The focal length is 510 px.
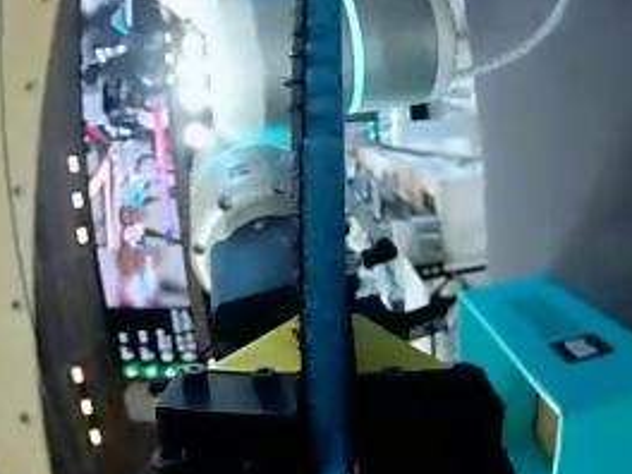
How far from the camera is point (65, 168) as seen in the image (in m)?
5.950

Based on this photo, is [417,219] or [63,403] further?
[63,403]

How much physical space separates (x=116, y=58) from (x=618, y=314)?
664.2 cm

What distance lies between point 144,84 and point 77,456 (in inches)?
201.31

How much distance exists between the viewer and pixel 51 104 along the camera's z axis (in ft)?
18.407

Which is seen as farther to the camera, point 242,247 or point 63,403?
point 63,403

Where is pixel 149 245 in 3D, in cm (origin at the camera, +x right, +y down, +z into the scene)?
(-222.2, 17.4, 658.2)

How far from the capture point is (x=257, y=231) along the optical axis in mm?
284

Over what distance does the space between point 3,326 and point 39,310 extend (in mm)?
546

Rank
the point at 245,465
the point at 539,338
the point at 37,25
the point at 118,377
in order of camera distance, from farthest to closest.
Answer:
the point at 118,377
the point at 37,25
the point at 539,338
the point at 245,465

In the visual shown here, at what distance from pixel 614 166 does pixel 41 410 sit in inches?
253.42

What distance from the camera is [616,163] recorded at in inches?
18.72

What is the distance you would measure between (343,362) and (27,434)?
21.839ft

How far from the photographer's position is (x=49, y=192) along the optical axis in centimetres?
567.0

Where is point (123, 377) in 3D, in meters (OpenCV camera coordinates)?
(-2.786, 2.166, 6.923)

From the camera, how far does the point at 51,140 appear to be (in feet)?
18.614

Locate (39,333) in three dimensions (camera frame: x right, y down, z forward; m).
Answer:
(-3.317, 1.336, 5.470)

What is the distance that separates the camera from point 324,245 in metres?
0.085

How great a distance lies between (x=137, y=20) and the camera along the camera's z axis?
5848mm

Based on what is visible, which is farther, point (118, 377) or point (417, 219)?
point (118, 377)

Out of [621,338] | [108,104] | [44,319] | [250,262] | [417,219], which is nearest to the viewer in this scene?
[250,262]

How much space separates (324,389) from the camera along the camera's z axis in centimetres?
8.4

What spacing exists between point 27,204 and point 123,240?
1571mm
